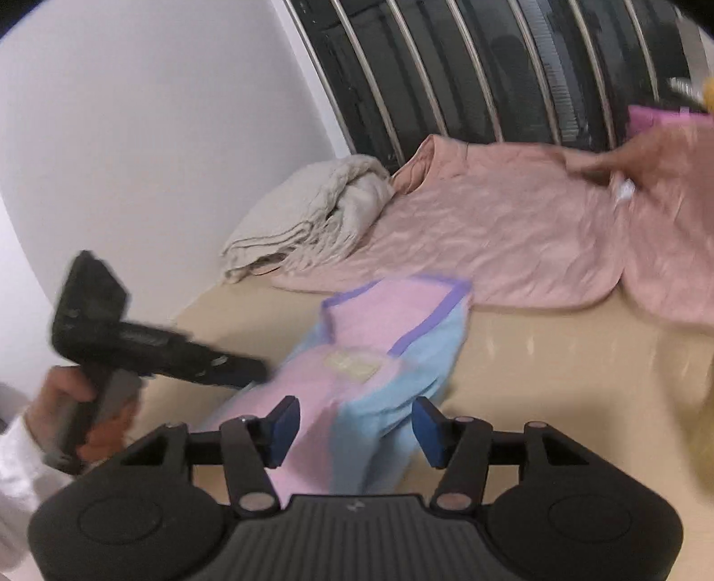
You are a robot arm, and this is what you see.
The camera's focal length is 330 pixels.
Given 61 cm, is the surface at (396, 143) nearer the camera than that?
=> no
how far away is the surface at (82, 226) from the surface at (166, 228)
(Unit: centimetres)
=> They're about 18.6 cm apart.
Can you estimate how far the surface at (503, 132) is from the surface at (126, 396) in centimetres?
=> Estimated: 81.9 cm.
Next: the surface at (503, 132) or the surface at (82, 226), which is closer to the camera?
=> The surface at (82, 226) is closer.
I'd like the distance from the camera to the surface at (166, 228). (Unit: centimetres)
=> Maybe 60.6 cm.
